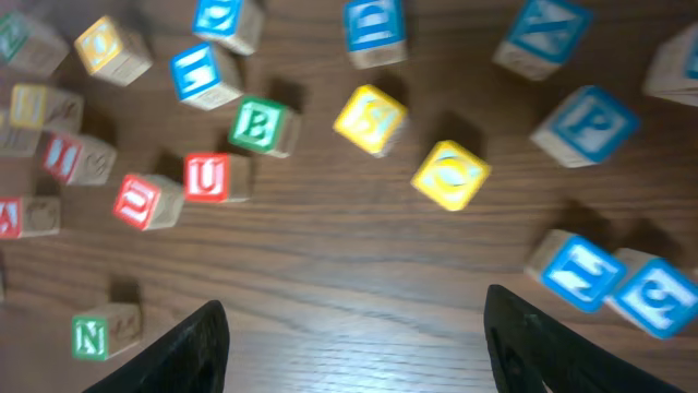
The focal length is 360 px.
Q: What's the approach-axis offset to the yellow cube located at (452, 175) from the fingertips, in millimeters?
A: 108 mm
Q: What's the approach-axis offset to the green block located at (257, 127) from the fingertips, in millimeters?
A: 144 mm
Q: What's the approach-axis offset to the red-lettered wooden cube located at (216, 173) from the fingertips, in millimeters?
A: 138 mm
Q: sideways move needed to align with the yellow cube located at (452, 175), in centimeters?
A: right by 6 cm
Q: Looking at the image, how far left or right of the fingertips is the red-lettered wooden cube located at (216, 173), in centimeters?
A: left by 8 cm
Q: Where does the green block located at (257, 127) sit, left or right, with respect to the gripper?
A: left
